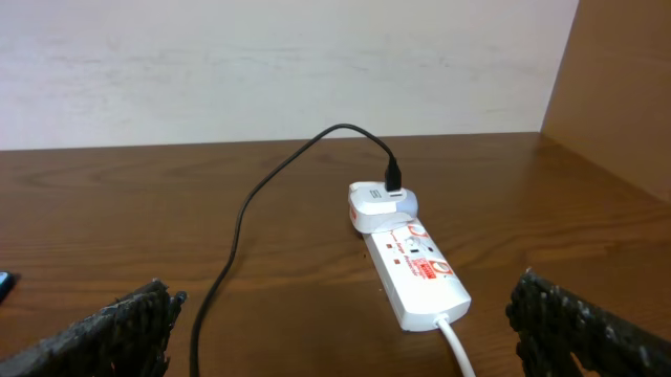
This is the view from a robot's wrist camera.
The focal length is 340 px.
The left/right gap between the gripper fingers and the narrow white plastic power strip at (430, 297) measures 8.2 centimeters right.
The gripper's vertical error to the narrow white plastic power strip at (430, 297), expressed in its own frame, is 13.3 centimeters down.
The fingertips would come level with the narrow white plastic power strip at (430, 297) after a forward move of 15.0 centimeters.
